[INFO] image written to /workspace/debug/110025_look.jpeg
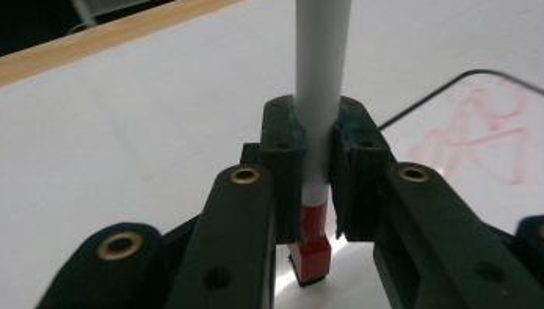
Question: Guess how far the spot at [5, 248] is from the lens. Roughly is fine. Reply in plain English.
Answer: About 159 mm.

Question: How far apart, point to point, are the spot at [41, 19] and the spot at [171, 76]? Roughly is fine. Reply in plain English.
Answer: About 1484 mm.

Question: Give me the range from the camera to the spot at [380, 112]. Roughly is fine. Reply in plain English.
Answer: The spot at [380, 112] sits about 194 mm away.

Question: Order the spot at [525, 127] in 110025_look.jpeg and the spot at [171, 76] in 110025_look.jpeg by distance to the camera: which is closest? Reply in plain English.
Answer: The spot at [525, 127] in 110025_look.jpeg is nearer the lens.

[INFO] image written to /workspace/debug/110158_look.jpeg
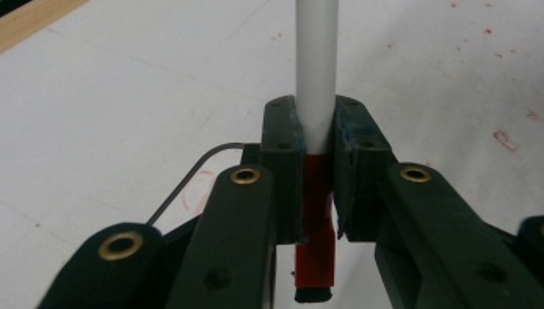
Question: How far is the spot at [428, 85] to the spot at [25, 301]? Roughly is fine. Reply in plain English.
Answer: It comes to 235 mm.

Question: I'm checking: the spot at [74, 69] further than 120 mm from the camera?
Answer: yes

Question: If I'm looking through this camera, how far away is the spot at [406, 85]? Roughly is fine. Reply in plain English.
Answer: 208 mm, roughly.

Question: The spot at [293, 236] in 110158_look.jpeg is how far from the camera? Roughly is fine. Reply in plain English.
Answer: 84 mm or so.

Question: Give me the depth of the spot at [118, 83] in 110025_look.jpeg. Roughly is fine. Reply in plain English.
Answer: 242 mm, roughly.

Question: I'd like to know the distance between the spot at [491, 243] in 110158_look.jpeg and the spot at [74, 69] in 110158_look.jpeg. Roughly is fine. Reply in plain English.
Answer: My estimate is 276 mm.

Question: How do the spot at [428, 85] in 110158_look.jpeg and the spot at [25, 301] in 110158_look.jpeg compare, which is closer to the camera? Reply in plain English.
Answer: I'd say the spot at [25, 301] in 110158_look.jpeg.

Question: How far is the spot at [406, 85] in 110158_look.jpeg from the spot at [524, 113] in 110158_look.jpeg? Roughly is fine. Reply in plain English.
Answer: Estimated: 67 mm.

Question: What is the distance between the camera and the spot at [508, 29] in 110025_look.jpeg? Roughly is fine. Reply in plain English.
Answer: 244 mm or so.

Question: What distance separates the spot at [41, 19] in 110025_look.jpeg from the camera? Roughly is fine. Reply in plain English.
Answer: Roughly 1376 mm.

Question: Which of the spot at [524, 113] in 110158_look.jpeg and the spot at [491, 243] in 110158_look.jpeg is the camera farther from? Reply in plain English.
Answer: My answer is the spot at [524, 113] in 110158_look.jpeg.

